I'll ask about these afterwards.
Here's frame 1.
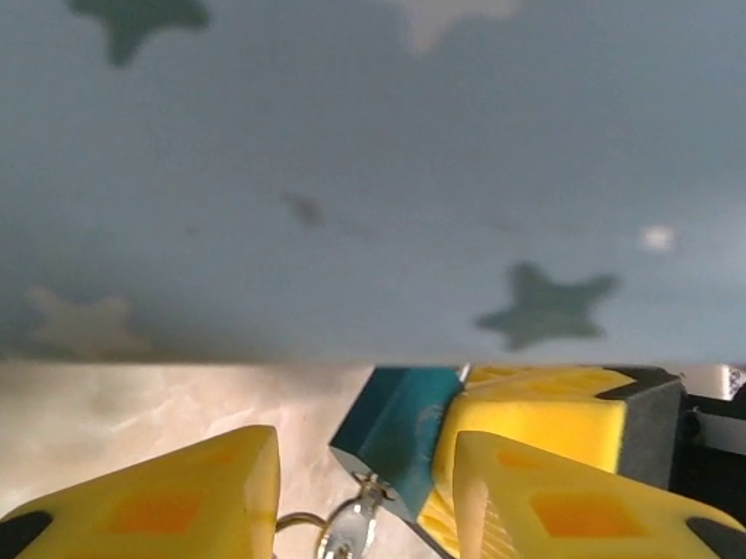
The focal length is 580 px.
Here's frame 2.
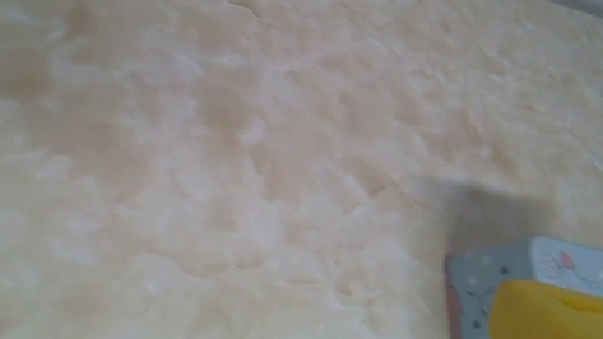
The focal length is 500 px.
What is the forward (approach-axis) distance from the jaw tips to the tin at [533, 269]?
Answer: 17.3 centimetres
